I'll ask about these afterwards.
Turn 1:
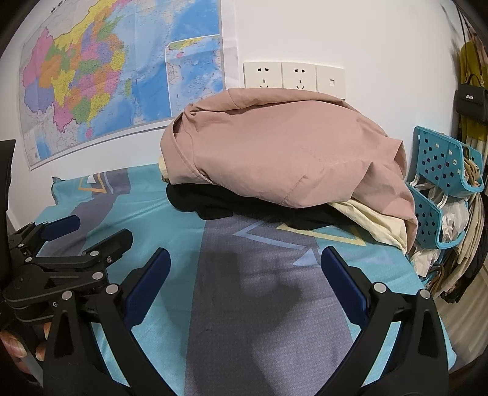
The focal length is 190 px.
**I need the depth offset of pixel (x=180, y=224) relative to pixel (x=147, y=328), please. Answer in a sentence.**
Subtracting the depth of pixel (x=147, y=328) from that of pixel (x=180, y=224) gives 0.177 meters.

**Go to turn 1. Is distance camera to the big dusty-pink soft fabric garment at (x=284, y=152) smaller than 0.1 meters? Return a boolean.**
false

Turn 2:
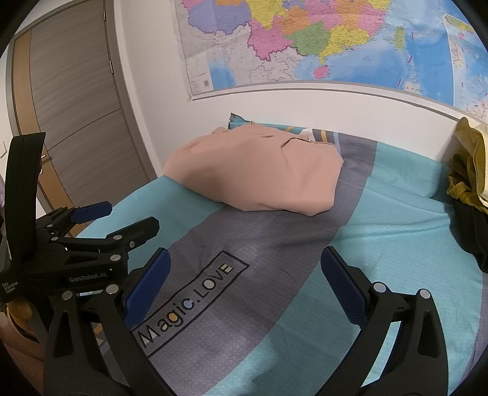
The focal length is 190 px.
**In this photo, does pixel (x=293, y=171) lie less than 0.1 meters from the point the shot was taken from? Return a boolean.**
false

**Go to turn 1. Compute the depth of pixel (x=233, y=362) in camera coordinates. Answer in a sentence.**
The z-distance from the camera to pixel (x=233, y=362) is 0.139 meters.

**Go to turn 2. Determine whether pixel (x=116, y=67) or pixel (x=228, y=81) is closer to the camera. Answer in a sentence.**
Depth-wise, of pixel (x=116, y=67) and pixel (x=228, y=81), the nearer is pixel (x=228, y=81).

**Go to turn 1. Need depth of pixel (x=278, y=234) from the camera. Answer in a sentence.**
Pixel (x=278, y=234) lies at roughly 0.305 meters from the camera.

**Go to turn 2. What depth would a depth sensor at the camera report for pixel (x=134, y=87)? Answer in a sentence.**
The z-distance from the camera to pixel (x=134, y=87) is 0.898 meters.

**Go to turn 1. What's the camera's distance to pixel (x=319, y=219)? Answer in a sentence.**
The estimated depth of pixel (x=319, y=219) from the camera is 0.296 meters.

